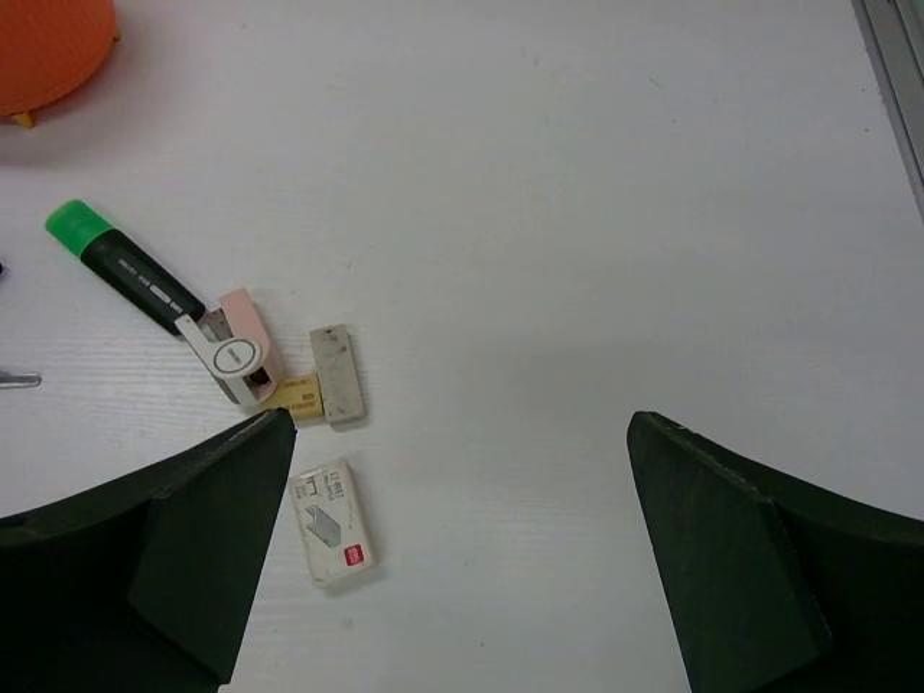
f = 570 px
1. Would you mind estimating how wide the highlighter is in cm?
~2.5 centimeters
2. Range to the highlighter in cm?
~31.8 centimeters
